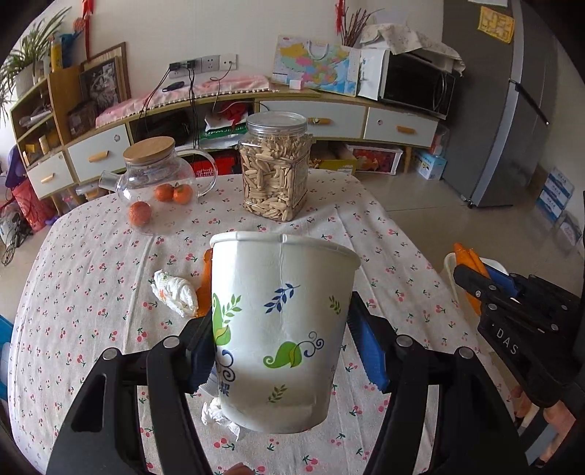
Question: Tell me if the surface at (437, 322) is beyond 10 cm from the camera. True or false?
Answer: true

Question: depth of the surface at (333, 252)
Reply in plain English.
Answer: Around 8.6 cm.

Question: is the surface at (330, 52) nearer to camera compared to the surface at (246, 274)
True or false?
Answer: false

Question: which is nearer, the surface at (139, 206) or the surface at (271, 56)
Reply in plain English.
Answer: That's the surface at (139, 206).

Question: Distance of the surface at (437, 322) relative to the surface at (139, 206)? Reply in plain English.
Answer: I get 47.1 cm.

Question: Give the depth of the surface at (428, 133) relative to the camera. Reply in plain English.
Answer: Approximately 95.7 cm.

